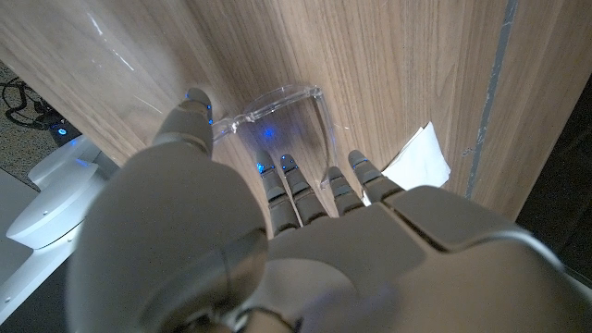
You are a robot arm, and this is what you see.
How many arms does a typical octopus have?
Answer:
Eight
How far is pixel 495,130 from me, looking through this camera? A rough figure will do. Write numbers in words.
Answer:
Thirty-eight centimetres
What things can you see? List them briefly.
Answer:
Grey robotic hand, clear plastic container, white tissue or cloth, wood-grain table, white equipment, dark cables
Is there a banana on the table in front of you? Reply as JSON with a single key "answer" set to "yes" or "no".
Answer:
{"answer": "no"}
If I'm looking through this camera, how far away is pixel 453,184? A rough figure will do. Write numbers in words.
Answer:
Forty-two centimetres
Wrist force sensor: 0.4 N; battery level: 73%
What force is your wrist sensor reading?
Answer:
0.4 N
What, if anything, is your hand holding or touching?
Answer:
A clear plastic container
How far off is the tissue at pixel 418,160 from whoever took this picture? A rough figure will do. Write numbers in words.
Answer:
Thirty-three centimetres
